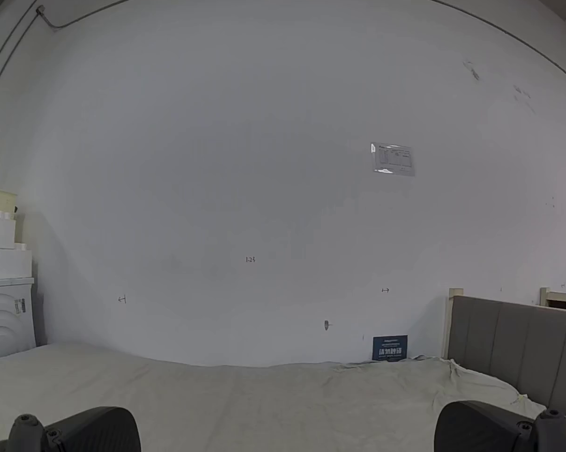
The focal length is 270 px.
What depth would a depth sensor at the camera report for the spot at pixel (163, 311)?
Its depth is about 1108 mm.

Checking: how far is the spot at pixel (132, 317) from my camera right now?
It's 1102 mm away.

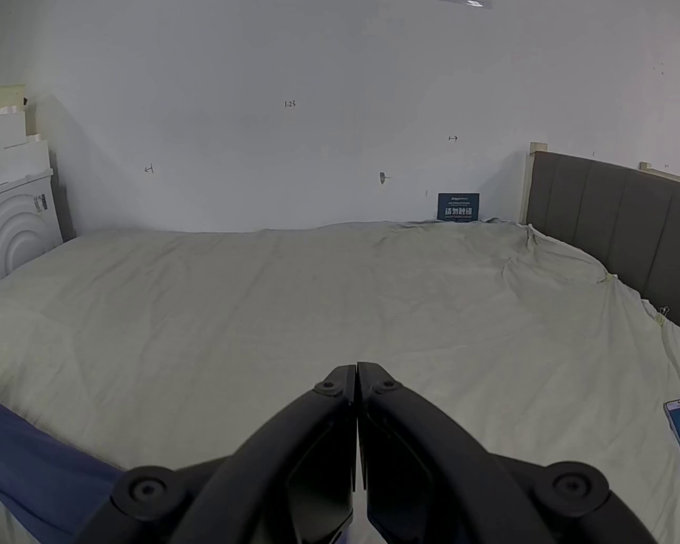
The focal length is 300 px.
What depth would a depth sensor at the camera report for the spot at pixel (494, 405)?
Its depth is about 354 mm.

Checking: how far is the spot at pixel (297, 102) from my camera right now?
It's 957 mm away.

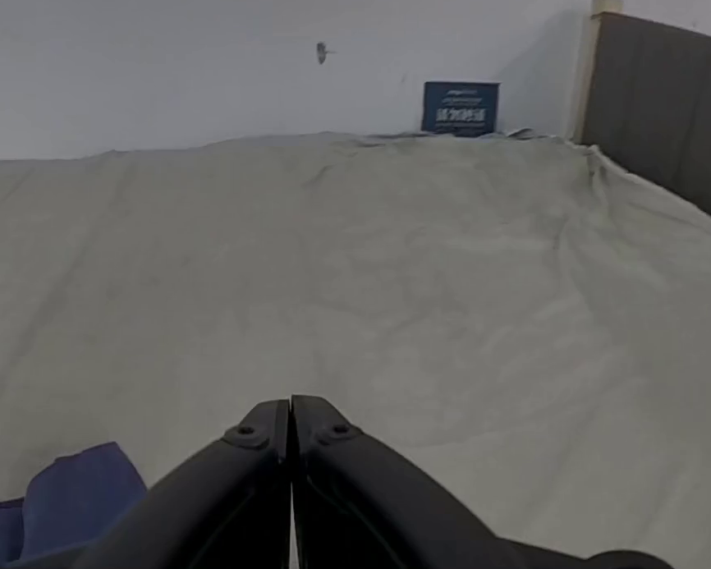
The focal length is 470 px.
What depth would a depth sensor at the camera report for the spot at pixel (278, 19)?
Its depth is about 792 mm.

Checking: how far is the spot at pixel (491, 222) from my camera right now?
It's 627 mm away.

